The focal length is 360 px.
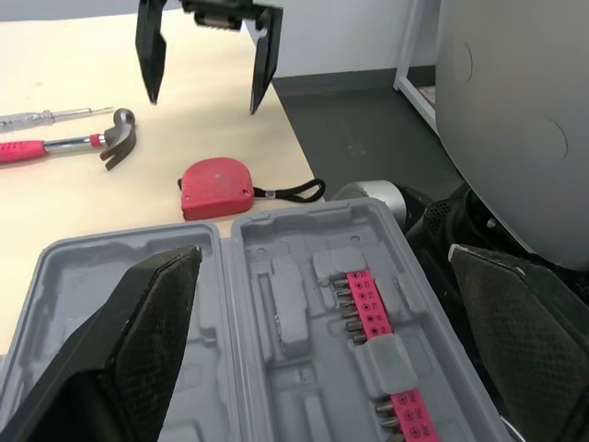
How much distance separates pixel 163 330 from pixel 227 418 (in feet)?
0.456

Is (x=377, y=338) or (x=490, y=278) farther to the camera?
(x=377, y=338)

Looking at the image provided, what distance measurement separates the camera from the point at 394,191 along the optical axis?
369 millimetres

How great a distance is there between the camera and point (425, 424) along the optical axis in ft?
0.586

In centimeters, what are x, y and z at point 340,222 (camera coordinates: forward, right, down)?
(27.0, 3.3, 0.0)

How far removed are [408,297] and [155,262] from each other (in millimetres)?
181

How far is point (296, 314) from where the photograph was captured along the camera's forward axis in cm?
21.6

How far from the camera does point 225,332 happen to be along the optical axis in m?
0.211

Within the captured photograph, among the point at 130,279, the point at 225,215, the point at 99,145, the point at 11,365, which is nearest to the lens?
the point at 130,279

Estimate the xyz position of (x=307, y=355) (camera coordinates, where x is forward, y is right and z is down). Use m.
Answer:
(0.206, 0.007, 0.076)

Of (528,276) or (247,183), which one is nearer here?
(528,276)

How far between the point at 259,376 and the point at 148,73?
8.92 inches

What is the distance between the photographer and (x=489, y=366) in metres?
0.085

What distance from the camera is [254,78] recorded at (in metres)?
0.283

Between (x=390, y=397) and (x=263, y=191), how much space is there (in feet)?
0.582

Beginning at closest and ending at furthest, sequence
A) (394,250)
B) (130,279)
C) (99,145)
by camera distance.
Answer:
(130,279), (394,250), (99,145)

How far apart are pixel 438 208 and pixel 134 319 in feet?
0.920

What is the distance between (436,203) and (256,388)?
0.209 metres

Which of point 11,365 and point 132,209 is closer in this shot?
point 11,365

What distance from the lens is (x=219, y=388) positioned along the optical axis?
19.4cm

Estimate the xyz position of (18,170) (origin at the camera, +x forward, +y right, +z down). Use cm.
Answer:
(31.6, -24.6, -4.5)

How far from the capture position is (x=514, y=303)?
0.074 metres

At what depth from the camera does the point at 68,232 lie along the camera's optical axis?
0.270m
